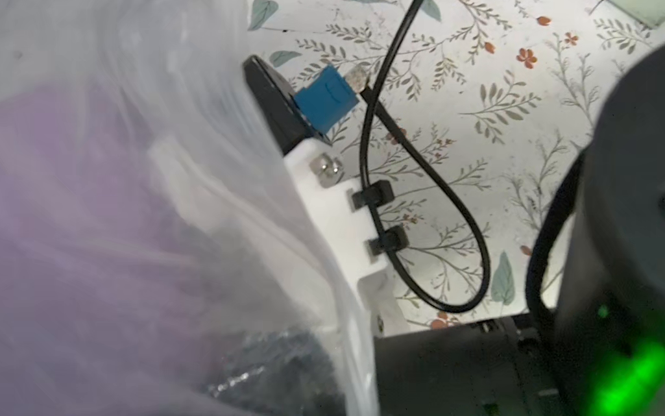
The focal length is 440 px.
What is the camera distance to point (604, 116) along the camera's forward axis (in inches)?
2.24

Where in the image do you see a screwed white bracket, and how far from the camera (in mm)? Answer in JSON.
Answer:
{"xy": [336, 206], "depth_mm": 139}

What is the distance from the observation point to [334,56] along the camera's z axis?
319mm

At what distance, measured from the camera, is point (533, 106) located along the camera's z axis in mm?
318

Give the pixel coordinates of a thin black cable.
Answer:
(417,165)

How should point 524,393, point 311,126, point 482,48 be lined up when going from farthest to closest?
point 482,48 → point 311,126 → point 524,393

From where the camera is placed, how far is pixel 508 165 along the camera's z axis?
30.5cm

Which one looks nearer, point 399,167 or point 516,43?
point 399,167

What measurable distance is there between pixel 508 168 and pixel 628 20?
0.586 feet

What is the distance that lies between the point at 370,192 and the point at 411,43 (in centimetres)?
22.4

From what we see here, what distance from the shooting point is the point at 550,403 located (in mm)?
102

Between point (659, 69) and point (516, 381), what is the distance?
0.250 feet

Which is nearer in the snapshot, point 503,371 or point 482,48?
point 503,371

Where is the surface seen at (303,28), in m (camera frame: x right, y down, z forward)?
(-0.020, -0.125, 0.323)

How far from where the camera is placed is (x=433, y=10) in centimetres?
33.5

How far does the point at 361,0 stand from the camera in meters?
0.333

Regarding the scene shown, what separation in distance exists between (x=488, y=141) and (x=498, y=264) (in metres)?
0.084

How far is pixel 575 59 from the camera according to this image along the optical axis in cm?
33.2

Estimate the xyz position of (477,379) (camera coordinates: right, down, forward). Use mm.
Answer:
(37, 40, 110)
